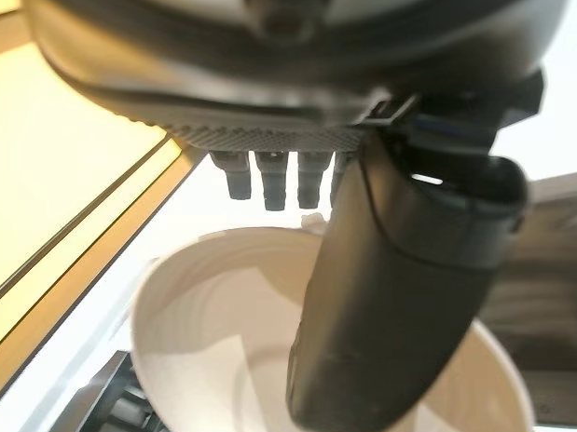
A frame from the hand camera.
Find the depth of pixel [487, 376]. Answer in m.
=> 0.128
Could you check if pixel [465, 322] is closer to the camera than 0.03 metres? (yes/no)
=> no
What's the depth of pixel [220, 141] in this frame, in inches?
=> 3.2
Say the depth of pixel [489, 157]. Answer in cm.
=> 5.6
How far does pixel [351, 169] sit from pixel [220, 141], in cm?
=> 3.8
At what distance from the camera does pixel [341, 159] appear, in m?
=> 0.082
